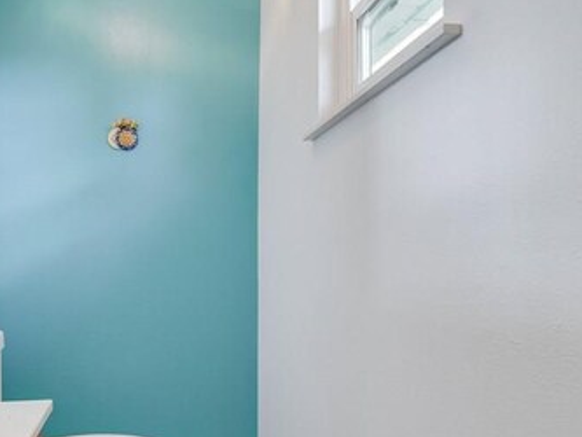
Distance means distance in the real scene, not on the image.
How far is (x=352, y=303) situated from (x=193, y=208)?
3.49 feet

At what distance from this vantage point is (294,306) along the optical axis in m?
1.59

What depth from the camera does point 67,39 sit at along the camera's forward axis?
1904 mm

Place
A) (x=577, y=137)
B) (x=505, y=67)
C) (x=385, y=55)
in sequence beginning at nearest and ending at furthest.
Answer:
1. (x=577, y=137)
2. (x=505, y=67)
3. (x=385, y=55)

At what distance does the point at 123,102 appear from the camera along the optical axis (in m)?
1.96

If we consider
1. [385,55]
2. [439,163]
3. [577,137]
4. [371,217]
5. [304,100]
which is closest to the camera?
[577,137]

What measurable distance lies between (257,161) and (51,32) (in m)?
1.07

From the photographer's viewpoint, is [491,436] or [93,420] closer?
[491,436]

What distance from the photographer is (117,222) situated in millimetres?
1893

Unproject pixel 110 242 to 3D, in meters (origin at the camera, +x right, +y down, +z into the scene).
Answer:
(-0.80, 0.10, 1.88)

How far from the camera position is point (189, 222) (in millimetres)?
2004

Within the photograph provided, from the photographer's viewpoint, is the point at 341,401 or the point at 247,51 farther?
the point at 247,51

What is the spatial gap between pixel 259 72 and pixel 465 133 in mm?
1513

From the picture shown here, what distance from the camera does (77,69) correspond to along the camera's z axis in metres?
1.91

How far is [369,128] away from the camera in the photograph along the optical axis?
1.13 metres

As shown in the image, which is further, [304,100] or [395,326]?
[304,100]

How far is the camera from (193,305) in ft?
6.47

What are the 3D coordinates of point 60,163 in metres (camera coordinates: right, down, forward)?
(-1.01, -0.24, 1.84)

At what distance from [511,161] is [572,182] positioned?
0.34 feet

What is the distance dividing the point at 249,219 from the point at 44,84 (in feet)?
3.54

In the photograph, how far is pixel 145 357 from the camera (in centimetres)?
187

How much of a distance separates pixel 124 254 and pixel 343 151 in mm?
1112

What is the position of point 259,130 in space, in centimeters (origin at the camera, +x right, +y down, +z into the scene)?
(-17, -39, 213)
